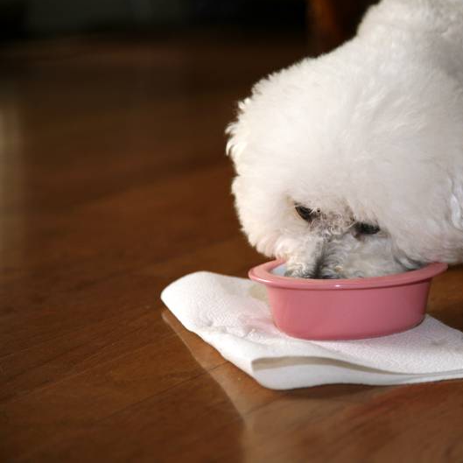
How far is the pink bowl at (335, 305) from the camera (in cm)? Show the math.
Edges: (251, 269), (444, 271)
Actual size ≈ 12.6 cm
Size in the image = √((444 − 251)² + (271 − 269)²) = 193 px
Focal length ≈ 2010 px
Depth = focal length × actual size ÷ size in the image = 2010 × 12.6 ÷ 193 = 131.2 cm
